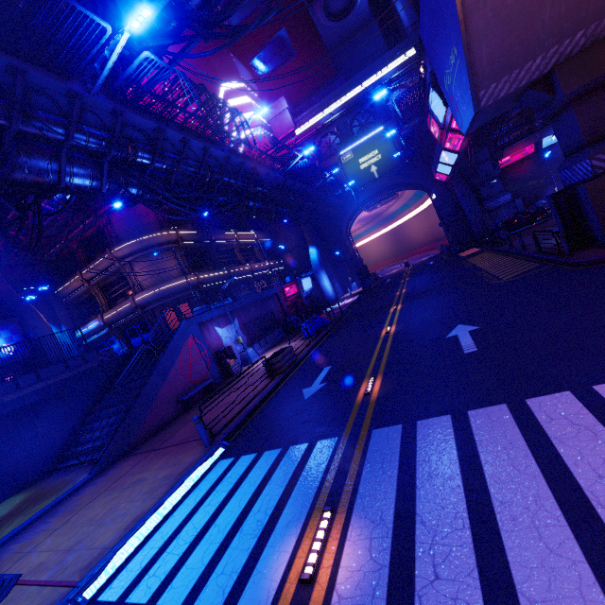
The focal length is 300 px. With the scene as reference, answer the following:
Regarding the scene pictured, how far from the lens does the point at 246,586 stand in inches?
176

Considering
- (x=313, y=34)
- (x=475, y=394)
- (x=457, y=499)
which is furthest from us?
(x=313, y=34)

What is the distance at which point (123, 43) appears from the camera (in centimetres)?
927

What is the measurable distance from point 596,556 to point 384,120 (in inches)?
1938

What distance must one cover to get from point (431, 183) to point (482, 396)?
3951 cm

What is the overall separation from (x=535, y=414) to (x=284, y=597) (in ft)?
16.2

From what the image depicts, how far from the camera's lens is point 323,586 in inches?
156

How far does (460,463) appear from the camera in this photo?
4.96 metres

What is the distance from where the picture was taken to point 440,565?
3.61 meters

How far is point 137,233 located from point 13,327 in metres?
11.4

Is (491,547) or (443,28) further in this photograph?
(443,28)

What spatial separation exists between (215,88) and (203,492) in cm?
5396

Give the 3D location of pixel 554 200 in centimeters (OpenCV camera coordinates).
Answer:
(1252, -505, 1503)

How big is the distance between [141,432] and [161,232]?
19143mm

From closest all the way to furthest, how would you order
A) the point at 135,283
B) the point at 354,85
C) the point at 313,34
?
the point at 135,283 → the point at 354,85 → the point at 313,34

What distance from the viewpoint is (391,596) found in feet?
11.5

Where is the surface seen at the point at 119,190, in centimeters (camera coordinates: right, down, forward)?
(-773, -474, 1279)

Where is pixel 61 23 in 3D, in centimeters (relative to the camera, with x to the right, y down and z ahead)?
(-959, -1113, 1205)

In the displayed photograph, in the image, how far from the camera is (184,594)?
4.82 m

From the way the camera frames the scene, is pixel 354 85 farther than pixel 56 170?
Yes

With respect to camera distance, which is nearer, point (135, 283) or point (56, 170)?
point (56, 170)

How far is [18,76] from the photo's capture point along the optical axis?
26.9 feet

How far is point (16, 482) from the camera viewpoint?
14602mm
